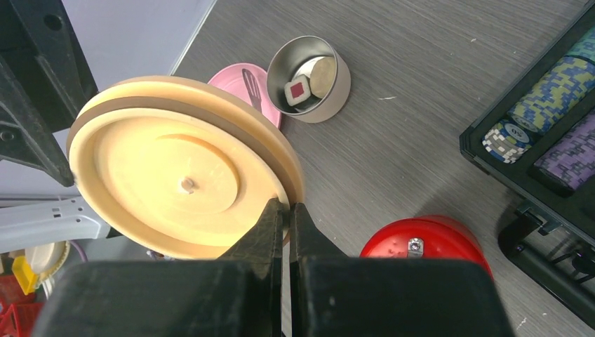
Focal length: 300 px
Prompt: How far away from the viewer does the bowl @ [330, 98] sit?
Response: roughly 415 millimetres

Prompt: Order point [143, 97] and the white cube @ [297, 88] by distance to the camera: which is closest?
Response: point [143, 97]

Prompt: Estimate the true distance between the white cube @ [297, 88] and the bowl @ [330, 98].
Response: roughly 75 millimetres

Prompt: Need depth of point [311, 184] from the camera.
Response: roughly 478 millimetres

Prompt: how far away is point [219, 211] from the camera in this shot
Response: roughly 152 millimetres

